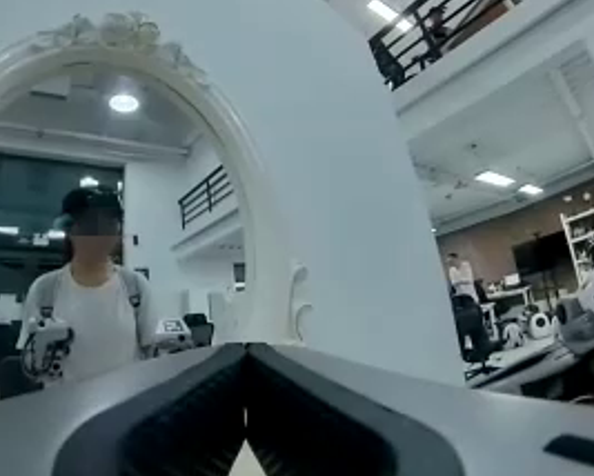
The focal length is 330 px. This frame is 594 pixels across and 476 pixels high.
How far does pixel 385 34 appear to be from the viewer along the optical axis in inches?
131.88

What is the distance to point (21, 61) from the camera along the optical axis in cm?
32.3

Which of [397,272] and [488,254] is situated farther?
[488,254]

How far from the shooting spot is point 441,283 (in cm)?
97.8

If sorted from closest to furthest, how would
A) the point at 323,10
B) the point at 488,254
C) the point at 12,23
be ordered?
the point at 12,23
the point at 323,10
the point at 488,254

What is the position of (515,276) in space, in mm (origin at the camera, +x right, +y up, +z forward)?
(4262, -866, 6270)

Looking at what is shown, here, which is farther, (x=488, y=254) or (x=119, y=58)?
(x=488, y=254)

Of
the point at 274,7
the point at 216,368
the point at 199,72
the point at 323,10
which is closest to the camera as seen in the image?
the point at 216,368

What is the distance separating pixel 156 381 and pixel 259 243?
476 millimetres

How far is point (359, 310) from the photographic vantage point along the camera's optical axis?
0.69 meters

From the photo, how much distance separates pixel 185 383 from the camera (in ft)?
0.28

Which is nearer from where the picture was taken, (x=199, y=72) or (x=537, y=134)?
(x=199, y=72)

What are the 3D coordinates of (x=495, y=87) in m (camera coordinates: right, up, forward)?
(1.656, 1.148, 2.425)

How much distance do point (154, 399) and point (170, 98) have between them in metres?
0.56

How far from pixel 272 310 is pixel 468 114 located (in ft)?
10.48

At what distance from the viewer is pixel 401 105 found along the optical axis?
9.949ft

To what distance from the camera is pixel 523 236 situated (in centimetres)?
618.9

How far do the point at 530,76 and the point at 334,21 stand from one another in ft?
7.83

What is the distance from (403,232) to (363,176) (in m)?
0.19

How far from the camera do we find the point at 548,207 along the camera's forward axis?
587.7 cm

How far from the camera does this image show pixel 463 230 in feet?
23.06

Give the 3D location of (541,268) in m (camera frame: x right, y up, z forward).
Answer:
(4.657, -0.706, 5.950)

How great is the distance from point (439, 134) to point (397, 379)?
3.65m
